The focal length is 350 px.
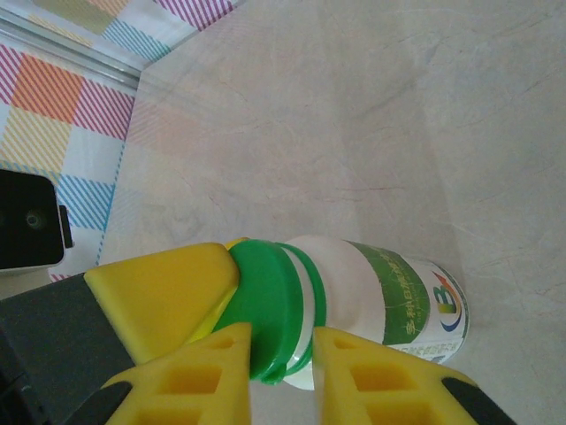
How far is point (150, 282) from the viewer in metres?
0.093

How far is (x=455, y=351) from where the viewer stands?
148 mm

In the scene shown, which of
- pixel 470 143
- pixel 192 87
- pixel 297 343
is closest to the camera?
pixel 297 343

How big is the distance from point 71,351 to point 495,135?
18.3 centimetres

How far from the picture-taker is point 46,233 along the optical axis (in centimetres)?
14.9

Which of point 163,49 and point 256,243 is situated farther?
point 163,49

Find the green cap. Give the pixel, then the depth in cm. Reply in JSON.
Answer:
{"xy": [266, 310], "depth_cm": 9.1}

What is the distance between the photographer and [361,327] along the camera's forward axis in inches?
3.99

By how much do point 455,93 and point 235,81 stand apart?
227 mm

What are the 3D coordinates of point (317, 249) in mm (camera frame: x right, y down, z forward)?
(12, 11, 111)

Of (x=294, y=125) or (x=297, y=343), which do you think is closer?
(x=297, y=343)

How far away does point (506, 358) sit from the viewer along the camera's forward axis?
0.140 m

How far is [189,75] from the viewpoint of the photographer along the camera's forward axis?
436mm

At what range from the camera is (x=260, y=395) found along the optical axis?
24.0cm

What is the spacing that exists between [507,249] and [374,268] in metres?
0.073

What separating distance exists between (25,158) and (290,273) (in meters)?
0.640

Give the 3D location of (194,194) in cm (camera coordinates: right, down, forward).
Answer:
(-9.0, -2.0, 36.8)

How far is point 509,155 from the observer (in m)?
0.152
